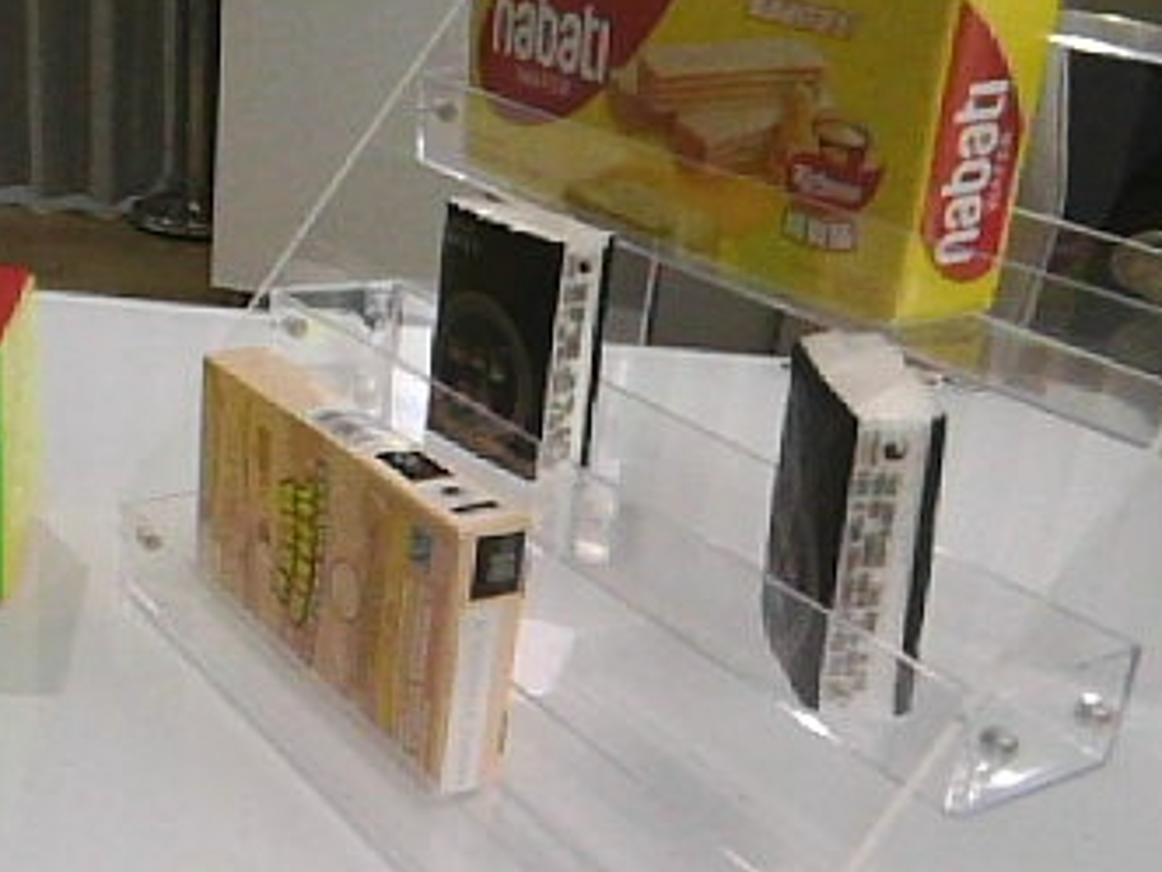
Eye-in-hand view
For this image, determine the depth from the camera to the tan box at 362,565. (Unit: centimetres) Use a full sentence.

From the lens, the tan box at 362,565 is about 49 centimetres away.

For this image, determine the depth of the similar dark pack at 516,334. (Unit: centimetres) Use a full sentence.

From the lens, the similar dark pack at 516,334 is about 50 centimetres away.

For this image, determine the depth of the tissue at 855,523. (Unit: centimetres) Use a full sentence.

From the lens, the tissue at 855,523 is about 37 centimetres away.

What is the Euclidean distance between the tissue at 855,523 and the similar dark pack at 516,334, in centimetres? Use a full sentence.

In the real scene, the tissue at 855,523 and the similar dark pack at 516,334 are separated by 15 centimetres, point to point.

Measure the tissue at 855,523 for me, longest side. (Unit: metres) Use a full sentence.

Judging from the image, the tissue at 855,523 is about 0.08 metres long.

